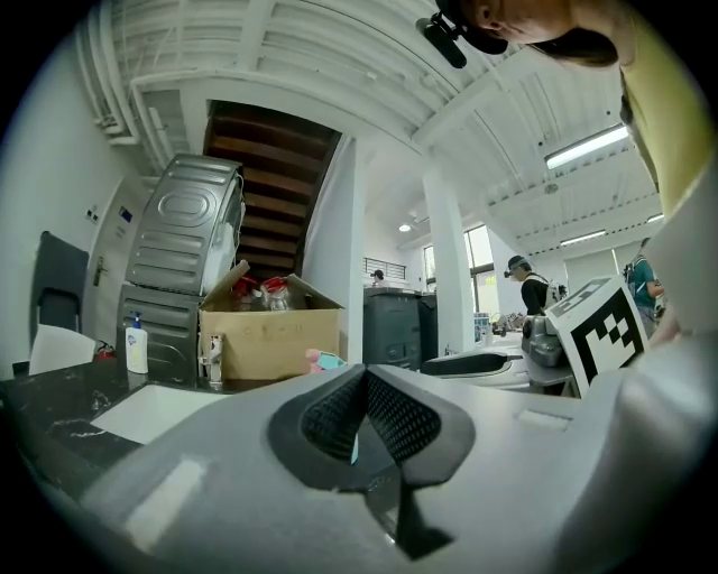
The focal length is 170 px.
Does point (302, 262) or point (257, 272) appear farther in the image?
point (302, 262)

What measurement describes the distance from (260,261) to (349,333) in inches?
72.98

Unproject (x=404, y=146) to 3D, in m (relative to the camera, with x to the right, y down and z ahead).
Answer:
(0.402, -1.287, 1.291)

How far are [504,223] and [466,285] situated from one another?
265.7 cm

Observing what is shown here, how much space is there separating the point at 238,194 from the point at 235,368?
108.8cm

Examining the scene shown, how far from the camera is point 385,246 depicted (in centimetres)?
639.7

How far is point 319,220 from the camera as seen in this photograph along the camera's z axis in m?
1.990

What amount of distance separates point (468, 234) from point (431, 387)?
7519 mm

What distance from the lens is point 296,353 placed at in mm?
590

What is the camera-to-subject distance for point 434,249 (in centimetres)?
146.9

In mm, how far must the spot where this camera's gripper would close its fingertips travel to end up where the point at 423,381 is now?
39

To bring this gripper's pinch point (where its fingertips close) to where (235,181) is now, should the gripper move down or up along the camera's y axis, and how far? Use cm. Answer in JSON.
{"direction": "up", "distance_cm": 69.1}

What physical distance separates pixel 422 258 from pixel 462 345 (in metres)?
6.311

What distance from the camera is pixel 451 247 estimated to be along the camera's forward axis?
1314mm

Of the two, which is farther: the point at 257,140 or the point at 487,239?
the point at 487,239

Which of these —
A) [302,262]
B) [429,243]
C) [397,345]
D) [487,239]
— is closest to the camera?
[397,345]

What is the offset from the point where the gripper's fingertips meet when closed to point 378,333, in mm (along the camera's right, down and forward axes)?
(115, 291, 1046)

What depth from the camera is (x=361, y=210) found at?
3.741 feet

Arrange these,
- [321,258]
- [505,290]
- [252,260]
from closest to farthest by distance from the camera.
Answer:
1. [321,258]
2. [252,260]
3. [505,290]

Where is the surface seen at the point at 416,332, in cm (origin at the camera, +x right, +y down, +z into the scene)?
(45.6, 39.4, 132.3)

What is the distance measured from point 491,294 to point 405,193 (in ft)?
14.773

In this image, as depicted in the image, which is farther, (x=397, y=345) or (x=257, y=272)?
(x=257, y=272)

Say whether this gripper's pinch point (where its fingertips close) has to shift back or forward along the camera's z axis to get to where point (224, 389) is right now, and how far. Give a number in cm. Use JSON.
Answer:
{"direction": "forward", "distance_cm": 28.5}

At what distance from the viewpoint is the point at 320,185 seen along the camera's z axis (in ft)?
5.699

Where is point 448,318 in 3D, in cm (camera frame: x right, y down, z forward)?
(70.7, 28.1, 127.4)

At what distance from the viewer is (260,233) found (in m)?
1.941

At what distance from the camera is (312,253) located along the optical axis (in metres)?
2.040
